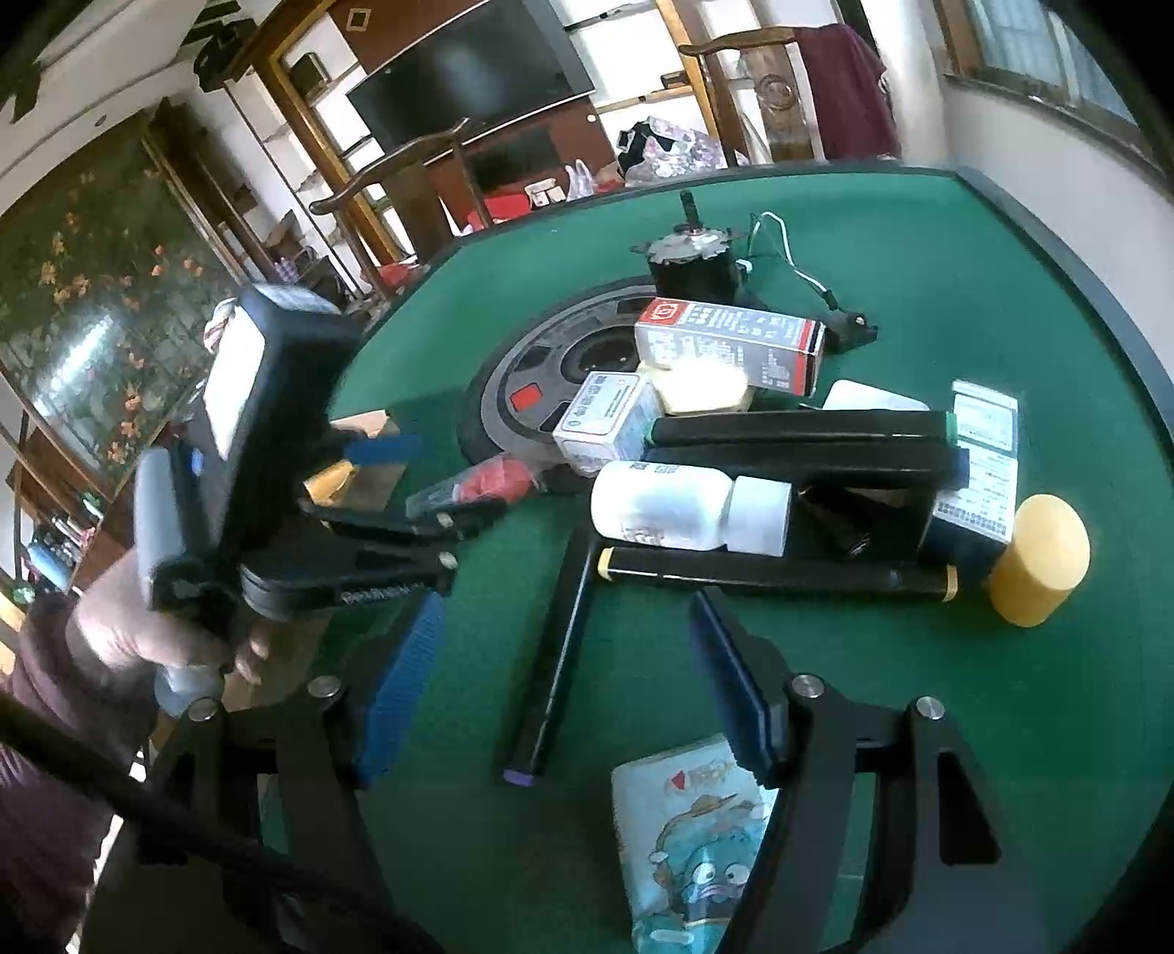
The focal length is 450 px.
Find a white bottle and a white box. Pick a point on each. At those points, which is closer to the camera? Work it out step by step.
White bottle: at (683, 511), depth ≈ 17.0 cm
White box: at (606, 423), depth ≈ 20.9 cm
Depths: 17.0 < 20.9
Closer: white bottle
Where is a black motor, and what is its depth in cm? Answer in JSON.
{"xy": [690, 257], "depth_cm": 24.0}
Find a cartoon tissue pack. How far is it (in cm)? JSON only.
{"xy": [694, 845], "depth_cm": 9.7}
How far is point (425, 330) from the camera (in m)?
0.481
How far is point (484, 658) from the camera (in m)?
0.192
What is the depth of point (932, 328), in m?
0.199
